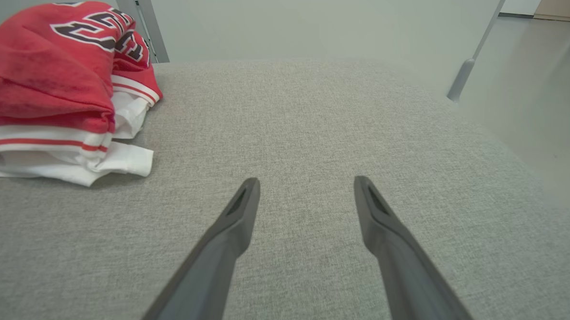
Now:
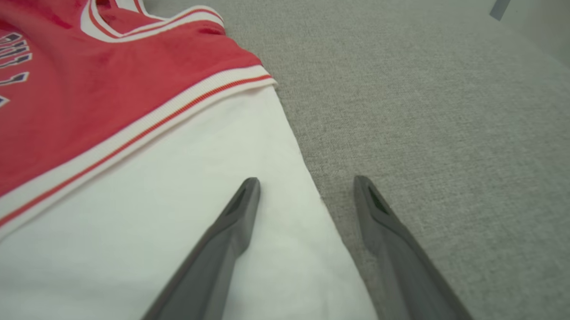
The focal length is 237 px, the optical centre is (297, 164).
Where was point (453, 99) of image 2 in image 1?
[396, 162]
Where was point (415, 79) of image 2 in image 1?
[372, 147]
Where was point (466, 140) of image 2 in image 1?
[402, 190]
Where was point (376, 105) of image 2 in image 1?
[344, 165]
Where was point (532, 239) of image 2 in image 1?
[438, 255]
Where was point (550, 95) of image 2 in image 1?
[467, 159]
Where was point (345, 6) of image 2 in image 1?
[329, 88]
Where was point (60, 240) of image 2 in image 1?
[135, 247]
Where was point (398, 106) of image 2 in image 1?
[359, 166]
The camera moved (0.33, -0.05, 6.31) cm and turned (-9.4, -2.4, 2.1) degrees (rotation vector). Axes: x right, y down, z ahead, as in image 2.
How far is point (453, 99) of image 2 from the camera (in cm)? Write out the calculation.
Same point in image 1: (396, 162)
Lens distortion: small
With the camera's turn undone = (396, 162) rotated by (9.4, 2.4, -2.1) degrees = (409, 118)
Parallax in x = 409 − 453 = -44 px
Pixels from centre = 409 − 297 = 112 px
Depth = (focal length × move right − pixels from centre × move ahead) ÷ parallax = (237 × 0.33 − 112 × 6.31) ÷ (-44) = (78.21 − 706.72) ÷ (-44) = -628.51 ÷ (-44) = 14.3 cm
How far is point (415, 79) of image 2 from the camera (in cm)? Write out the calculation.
Same point in image 1: (372, 147)
Lens distortion: small
With the camera's turn undone = (372, 147) rotated by (9.4, 2.4, -2.1) degrees = (384, 103)
Parallax in x = 384 − 415 = -31 px
Pixels from centre = 384 − 297 = 87 px
Depth = (focal length × move right − pixels from centre × move ahead) ÷ parallax = (237 × 0.33 − 87 × 6.31) ÷ (-31) = (78.21 − 548.97) ÷ (-31) = -470.76 ÷ (-31) = 15.2 cm
